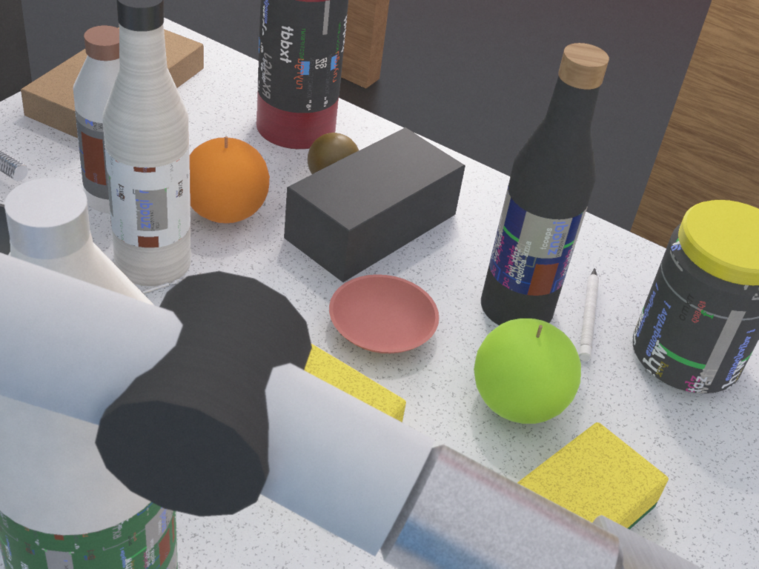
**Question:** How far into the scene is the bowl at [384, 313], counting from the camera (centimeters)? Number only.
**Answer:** 81.6

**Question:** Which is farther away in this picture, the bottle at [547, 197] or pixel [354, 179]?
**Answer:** pixel [354, 179]

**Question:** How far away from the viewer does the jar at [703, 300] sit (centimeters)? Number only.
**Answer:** 73.2

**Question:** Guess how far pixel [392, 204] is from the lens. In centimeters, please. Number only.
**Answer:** 83.5

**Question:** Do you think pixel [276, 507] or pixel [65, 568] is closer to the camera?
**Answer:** pixel [65, 568]

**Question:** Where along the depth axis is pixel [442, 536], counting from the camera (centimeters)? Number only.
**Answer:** 30.4

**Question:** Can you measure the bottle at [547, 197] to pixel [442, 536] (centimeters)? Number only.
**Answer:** 46.2

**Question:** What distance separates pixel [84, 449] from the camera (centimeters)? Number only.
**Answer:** 43.2

